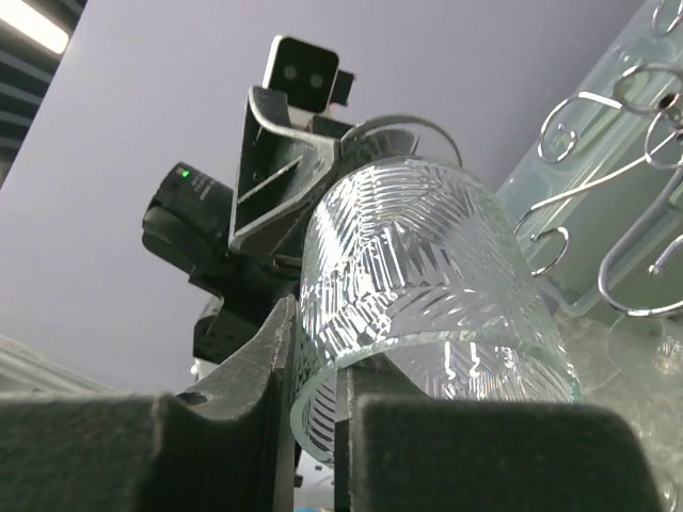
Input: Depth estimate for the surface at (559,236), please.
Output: 21.2 inches.
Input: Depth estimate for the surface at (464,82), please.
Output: 28.4 inches.
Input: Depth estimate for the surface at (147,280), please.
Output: 30.2 inches.
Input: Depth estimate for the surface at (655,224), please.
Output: 19.9 inches.
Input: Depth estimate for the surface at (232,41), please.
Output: 27.3 inches.
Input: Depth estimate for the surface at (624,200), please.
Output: 19.9 inches.
